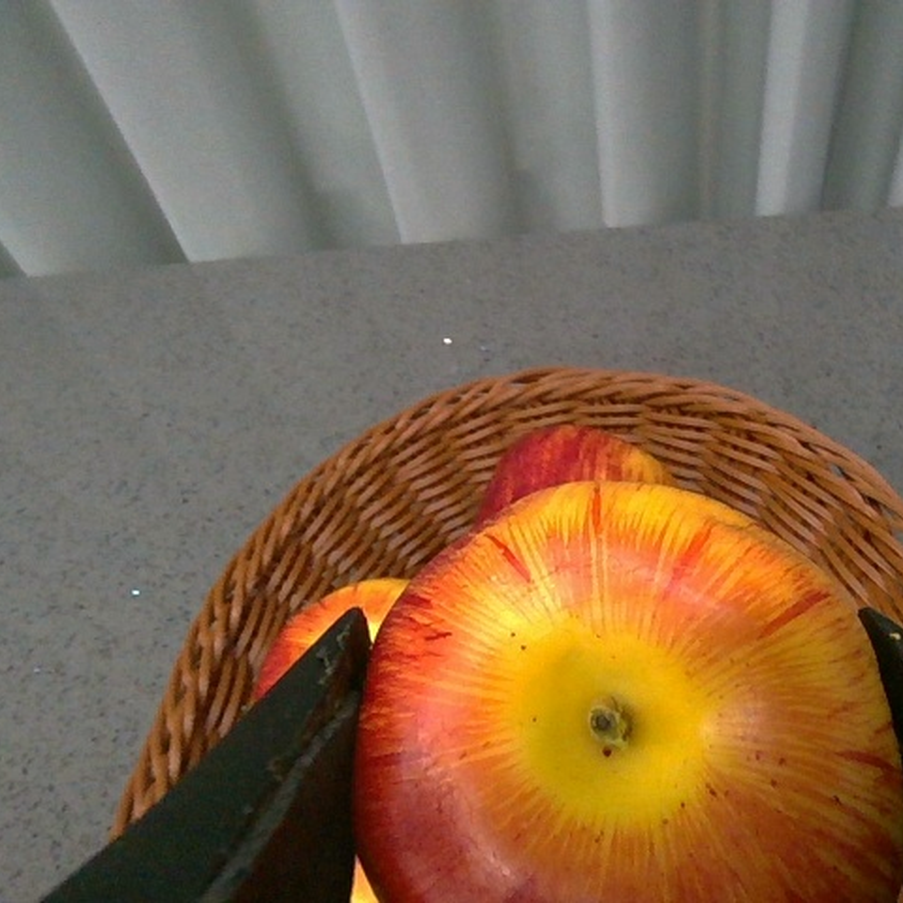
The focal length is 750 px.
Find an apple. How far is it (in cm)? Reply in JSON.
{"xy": [625, 697], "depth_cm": 8.0}
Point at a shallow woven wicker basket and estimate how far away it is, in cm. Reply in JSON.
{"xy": [373, 512], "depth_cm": 29.4}
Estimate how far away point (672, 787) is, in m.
0.075
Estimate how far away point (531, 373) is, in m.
0.305
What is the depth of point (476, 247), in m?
0.508
